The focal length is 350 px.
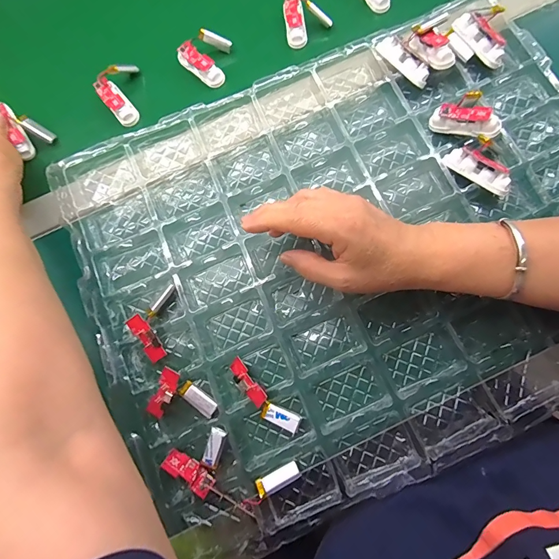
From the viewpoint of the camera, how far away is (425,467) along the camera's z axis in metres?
0.261

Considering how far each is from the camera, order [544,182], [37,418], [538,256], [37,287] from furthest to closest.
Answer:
1. [544,182]
2. [37,287]
3. [538,256]
4. [37,418]

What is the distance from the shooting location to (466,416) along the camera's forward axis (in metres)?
0.278

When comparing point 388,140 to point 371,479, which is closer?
point 371,479

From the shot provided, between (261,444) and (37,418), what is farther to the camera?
(261,444)

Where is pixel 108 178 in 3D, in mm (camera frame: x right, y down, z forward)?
(-166, -101, 357)

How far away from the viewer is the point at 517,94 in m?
0.318

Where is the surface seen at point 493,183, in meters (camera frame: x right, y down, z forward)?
(0.189, -0.085, 0.291)

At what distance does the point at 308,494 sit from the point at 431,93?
15.12 inches

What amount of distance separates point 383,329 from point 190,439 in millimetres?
187

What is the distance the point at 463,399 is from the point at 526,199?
0.622ft

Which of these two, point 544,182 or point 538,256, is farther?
point 544,182

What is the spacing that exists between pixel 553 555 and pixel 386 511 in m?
0.102

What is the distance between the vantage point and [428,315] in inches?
11.80

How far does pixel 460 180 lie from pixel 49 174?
0.389m

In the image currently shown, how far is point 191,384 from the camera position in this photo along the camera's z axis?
0.316 m

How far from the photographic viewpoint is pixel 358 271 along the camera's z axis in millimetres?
255

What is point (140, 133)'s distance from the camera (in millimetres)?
344

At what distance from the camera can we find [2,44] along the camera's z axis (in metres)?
0.466

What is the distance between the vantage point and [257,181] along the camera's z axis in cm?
34.9

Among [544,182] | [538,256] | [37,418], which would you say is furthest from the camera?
[544,182]

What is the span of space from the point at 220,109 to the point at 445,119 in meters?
0.218

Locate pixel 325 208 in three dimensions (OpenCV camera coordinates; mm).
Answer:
(35, -53, 253)
